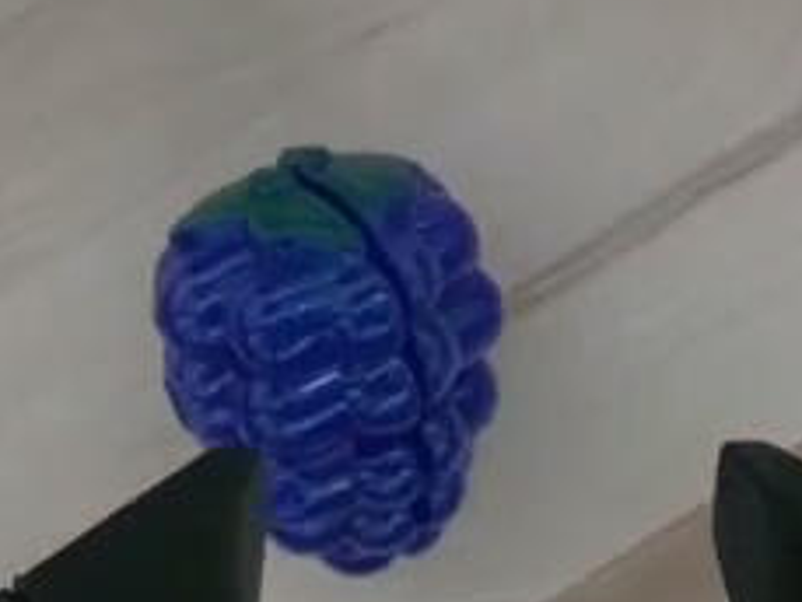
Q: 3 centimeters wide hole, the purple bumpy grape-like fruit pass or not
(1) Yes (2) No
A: 2
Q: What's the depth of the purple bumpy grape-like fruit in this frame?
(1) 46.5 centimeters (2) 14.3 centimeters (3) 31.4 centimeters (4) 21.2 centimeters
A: 2
